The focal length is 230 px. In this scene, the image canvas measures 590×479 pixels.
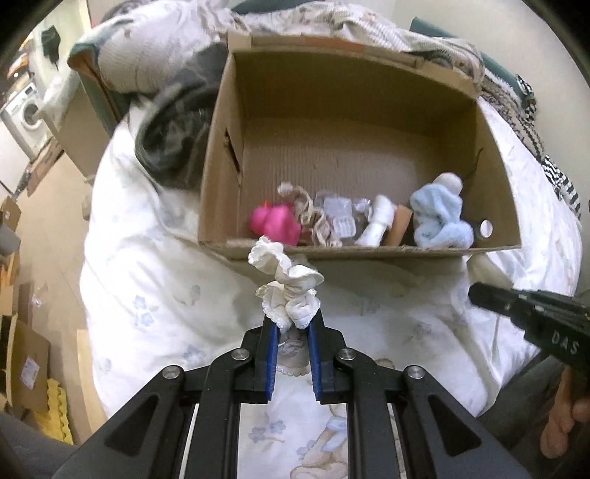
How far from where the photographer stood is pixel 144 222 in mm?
214

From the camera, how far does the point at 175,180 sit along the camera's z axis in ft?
0.767

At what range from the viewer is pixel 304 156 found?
0.242 meters

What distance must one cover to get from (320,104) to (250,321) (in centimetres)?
24.5

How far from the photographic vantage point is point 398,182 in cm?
24.2

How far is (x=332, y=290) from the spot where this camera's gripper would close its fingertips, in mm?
82

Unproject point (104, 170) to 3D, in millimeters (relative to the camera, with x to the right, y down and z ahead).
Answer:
(-305, -131, 258)

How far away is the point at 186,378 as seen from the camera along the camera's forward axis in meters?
0.069

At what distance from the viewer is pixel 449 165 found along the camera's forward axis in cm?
24.4

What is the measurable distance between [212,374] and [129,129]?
0.446 meters

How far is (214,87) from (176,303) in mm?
274

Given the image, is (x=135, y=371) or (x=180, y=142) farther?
(x=180, y=142)

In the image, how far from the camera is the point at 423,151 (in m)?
0.254

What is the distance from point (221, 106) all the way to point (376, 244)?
174 mm

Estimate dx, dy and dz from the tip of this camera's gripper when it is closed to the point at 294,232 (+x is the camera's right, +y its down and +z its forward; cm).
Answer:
(0.2, -5.1, 6.8)

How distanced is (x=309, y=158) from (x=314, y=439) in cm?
28.2

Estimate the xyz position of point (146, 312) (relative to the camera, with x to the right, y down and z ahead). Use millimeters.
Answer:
(-140, 59, 180)

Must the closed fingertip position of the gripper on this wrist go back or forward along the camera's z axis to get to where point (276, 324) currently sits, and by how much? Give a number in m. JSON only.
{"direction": "back", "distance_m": 0.026}

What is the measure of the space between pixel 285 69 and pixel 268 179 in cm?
12.2

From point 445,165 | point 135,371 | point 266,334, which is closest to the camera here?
point 266,334

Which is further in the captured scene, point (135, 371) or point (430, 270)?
point (430, 270)

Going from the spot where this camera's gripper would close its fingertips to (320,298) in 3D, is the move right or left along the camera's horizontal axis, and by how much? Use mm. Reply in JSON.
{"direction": "right", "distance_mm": 26}

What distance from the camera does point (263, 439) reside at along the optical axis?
0.141 m

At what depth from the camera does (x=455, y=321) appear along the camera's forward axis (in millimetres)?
194

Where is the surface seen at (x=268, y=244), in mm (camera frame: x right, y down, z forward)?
(-12, -3, 113)

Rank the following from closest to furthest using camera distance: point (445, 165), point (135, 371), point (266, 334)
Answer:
point (266, 334)
point (135, 371)
point (445, 165)

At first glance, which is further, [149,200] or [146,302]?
[149,200]
